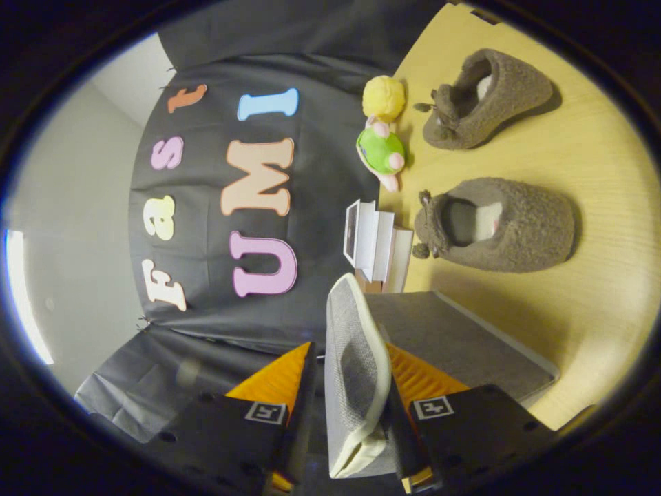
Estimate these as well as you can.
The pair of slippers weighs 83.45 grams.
[request] Which is nearer to the camera, would you say: the spot at (513,285) or the spot at (304,209)? Return JSON.
[reply] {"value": "spot at (513,285)"}
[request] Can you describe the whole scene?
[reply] A pair of fuzzy brown slippers, a yellow and green soft toy and a small stack of what look like books sit on a light wooden table. Behind it hangs a black cloth with colourful letters reading "Fast UMI". In front, a black and orange gripper has a grey fabric item with pale trim between its jaws.
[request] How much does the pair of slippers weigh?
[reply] 83.45 grams
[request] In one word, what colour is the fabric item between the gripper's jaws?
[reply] Grey
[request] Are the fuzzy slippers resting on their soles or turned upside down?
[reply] They are resting on their soles with their openings facing up.
[request] Please identify which of the plush toy located at (383,131) and the spot at (194,261) is nearest the camera. Return JSON.
[reply] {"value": "plush toy located at (383,131)"}
